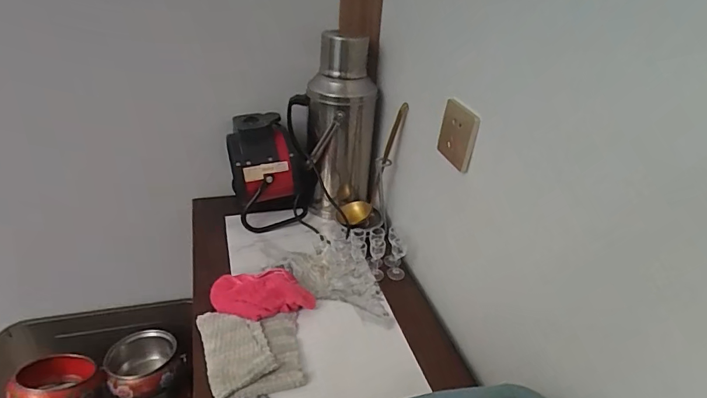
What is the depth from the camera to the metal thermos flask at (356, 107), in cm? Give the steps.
Opposite edges: (334, 30), (334, 219)
Physical span parallel to the image plane ~ 42.2 cm
Span in the image = 219 - 30 = 189 px
Focal length ~ 440 px
Depth = focal length * physical span / span in the image = 440 * 42.2 / 189 = 98.2 cm
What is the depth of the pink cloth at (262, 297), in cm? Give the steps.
Opposite edges: (210, 304), (309, 291)
Physical span parallel to the image plane ~ 17.7 cm
Span in the image = sqrt((309 - 210)**2 + (304 - 291)**2) = 100 px
Depth = focal length * physical span / span in the image = 440 * 17.7 / 100 = 77.9 cm
